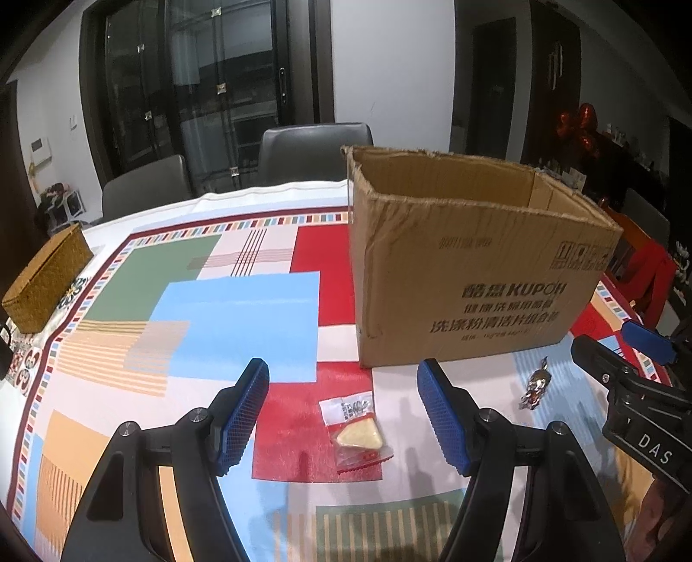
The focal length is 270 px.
(1) what depth is pixel (514, 436) at
Solution: 6.1 centimetres
(2) What distance is there between pixel (424, 301) and pixel (165, 116)?
Solution: 173.6 centimetres
(3) depth from camera for pixel (300, 464)
Solution: 16.6 centimetres
(4) How much larger is the depth of pixel (285, 108) than that of pixel (424, 301)?
Solution: 91.6 centimetres
(5) What's the camera depth reading for pixel (165, 116)?
Solution: 102.9 centimetres
(6) depth of pixel (432, 97)
Solution: 98.1 centimetres
(7) Please tell me the depth of pixel (529, 161) as seen from the camera.
Solution: 179.3 centimetres
